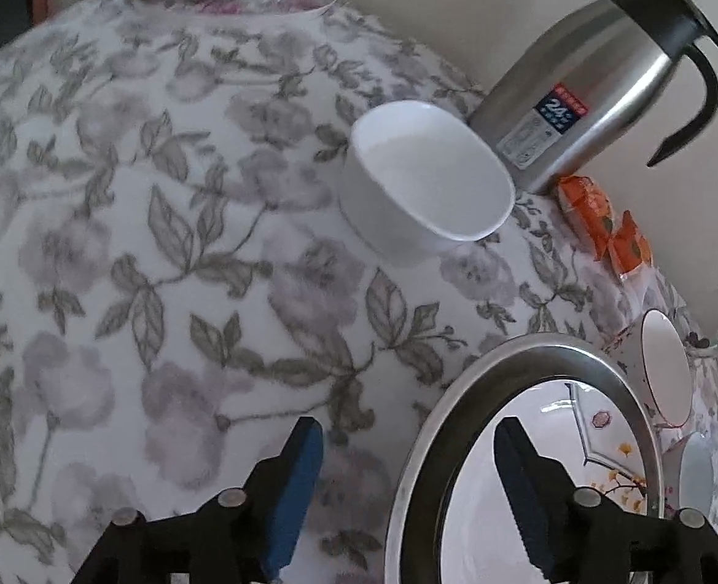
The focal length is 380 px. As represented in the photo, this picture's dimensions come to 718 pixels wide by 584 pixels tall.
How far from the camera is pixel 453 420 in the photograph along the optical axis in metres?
0.160

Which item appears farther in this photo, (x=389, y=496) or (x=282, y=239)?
(x=282, y=239)

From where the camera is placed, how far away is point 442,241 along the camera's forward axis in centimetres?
21.3

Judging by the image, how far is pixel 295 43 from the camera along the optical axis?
0.337 m

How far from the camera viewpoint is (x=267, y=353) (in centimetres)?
20.7

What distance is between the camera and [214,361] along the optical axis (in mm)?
195

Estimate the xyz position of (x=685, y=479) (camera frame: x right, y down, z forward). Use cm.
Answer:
(35.7, 20.0, 25.9)

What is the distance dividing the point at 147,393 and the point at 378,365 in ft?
0.448

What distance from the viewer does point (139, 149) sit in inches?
8.95

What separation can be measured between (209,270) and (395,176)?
0.535 feet

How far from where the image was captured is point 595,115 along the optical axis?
0.263 m

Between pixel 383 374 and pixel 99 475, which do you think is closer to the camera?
pixel 99 475

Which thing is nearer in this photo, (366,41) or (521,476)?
(521,476)

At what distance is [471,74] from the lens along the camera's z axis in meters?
0.440

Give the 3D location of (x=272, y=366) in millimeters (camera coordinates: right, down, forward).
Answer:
(-49, 40, 205)

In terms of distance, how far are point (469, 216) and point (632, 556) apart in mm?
239

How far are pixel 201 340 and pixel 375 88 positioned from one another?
0.293 meters

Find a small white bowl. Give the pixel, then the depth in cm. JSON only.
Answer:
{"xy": [426, 177], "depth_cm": 29.3}
